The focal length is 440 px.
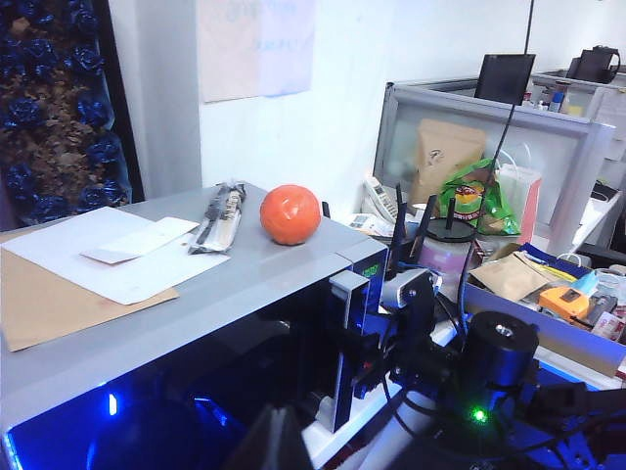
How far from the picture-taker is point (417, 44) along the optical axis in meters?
1.492

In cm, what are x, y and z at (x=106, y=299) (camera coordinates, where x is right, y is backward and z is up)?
(-20.5, -42.6, -6.0)

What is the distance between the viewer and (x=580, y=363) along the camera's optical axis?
2.684ft

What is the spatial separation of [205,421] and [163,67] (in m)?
0.653

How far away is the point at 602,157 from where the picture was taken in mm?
1068

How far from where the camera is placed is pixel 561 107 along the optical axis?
2022 millimetres

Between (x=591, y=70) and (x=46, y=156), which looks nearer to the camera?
(x=46, y=156)

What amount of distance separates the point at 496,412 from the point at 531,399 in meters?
0.034

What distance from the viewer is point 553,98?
6.667 feet

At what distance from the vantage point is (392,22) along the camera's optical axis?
3.642 feet

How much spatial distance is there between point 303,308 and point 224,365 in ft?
0.353

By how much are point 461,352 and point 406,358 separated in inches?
2.28

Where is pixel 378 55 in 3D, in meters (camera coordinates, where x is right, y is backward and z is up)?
(0.142, -1.114, 0.452)

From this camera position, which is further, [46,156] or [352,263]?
[46,156]

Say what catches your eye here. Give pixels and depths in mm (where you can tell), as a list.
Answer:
- orange (290,214): 527 mm
- microwave (148,324): 400 mm
- monitor (504,77): 1627 mm
- grey desk divider (509,137)

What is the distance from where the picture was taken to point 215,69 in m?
0.781

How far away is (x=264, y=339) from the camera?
0.462 meters

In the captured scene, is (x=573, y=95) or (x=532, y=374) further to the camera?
(x=573, y=95)
